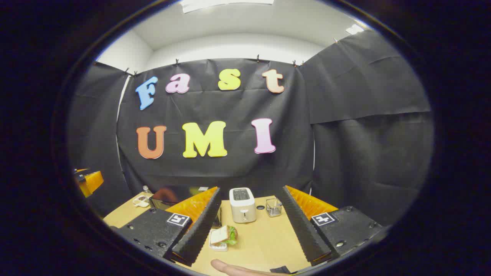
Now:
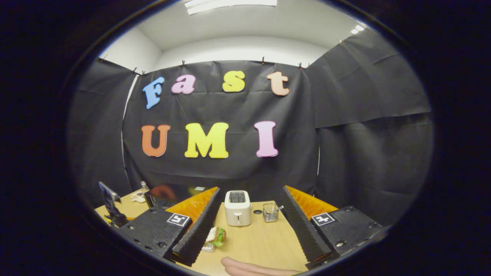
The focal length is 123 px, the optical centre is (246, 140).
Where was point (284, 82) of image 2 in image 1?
[278, 79]
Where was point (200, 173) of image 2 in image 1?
[199, 173]
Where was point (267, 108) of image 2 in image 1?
[263, 105]
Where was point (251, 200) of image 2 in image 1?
[254, 196]
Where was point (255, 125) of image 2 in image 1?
[252, 122]
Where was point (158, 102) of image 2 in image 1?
[153, 103]
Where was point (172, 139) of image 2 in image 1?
[169, 140]
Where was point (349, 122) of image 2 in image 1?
[343, 118]
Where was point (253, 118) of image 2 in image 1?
[250, 116]
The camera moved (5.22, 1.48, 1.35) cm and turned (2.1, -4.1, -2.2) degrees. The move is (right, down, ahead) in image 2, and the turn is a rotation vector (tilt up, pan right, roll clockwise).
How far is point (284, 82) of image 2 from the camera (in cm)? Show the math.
Same point in image 1: (278, 79)
Lens distortion: too large to triangulate
Depth by eye ≈ 97.8 cm
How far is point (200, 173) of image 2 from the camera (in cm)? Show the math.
Same point in image 1: (199, 173)
Lens distortion: too large to triangulate
Depth by eye ≈ 91.1 cm
